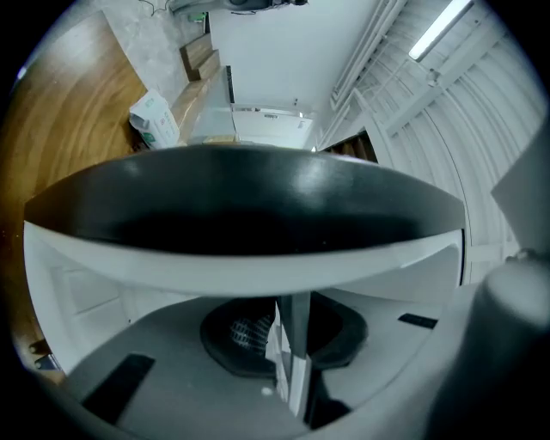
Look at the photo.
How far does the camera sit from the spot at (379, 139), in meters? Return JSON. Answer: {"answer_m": 1.382}
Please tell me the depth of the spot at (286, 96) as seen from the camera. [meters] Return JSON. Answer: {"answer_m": 2.272}
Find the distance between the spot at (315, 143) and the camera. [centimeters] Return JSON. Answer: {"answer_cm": 341.8}
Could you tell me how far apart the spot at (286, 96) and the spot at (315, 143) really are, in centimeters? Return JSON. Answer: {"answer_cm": 156.3}
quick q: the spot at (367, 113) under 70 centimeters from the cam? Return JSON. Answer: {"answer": false}
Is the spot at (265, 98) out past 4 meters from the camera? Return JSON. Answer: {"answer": false}
